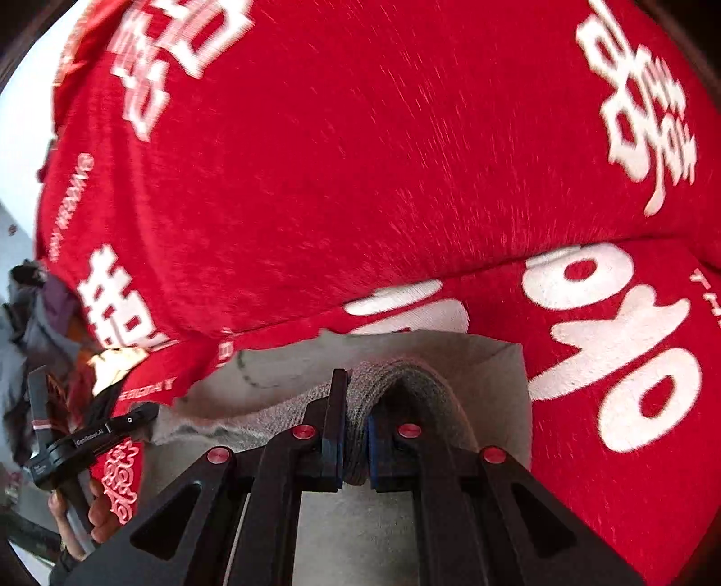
Say the depth of the spot at pixel [577, 229]. Reply in plain English.
=> Along the camera's viewing axis, the spot at pixel [577, 229] is 0.170 m out.
Depth of the spot at pixel [535, 292] from the viewer? Reply in plain English.
=> In camera coordinates, the spot at pixel [535, 292] has a depth of 0.198 m.
I want the one farther from the camera, the spot at pixel [153, 175] or the spot at pixel [490, 430]. Reply in plain English.
=> Depth comparison of the spot at pixel [153, 175] and the spot at pixel [490, 430]: the farther is the spot at pixel [153, 175].
In this picture, how far from the camera is the spot at pixel [331, 227]? Reply in plain English.
=> From the viewpoint of this photo, the spot at pixel [331, 227] is 0.215 m away.
does the spot at pixel [474, 254] sit further than 0.3 m away from the lens
=> Nope.
